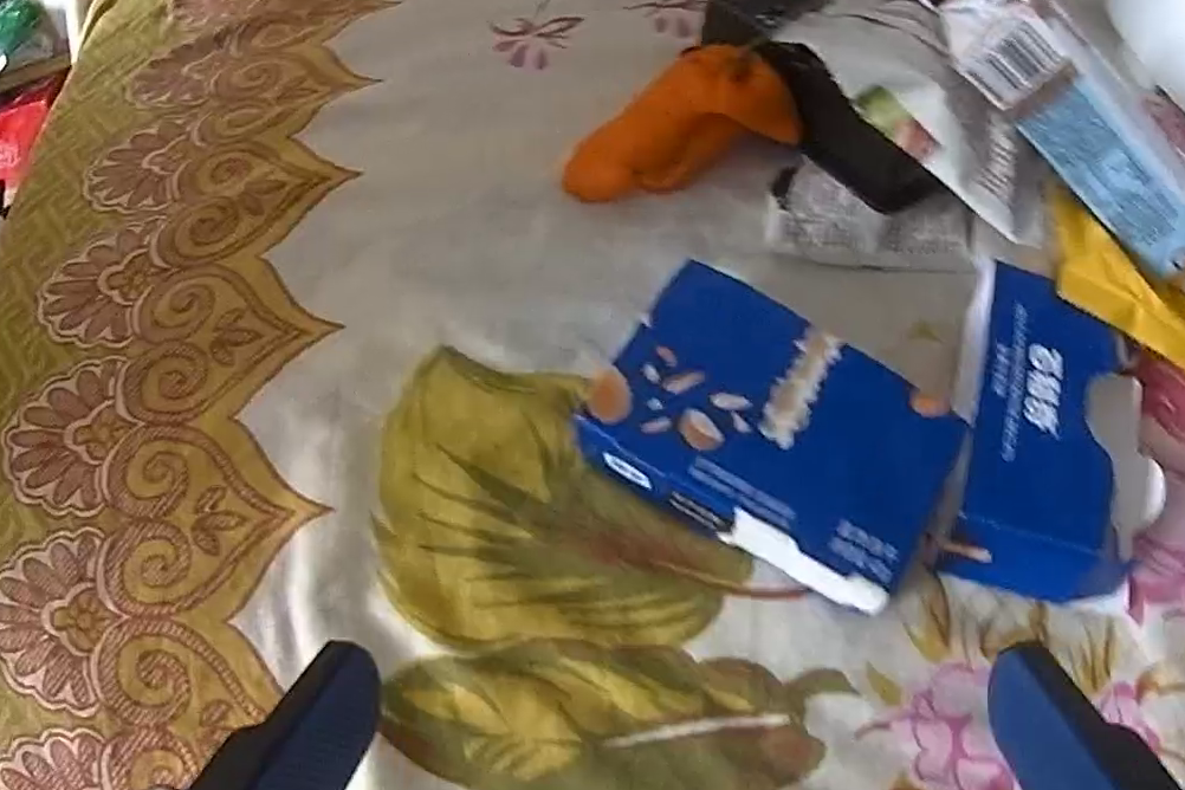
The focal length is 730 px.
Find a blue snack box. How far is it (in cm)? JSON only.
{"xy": [743, 419], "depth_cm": 17.9}
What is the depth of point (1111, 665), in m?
0.19
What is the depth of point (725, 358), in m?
0.18
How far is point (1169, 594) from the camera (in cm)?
19.4
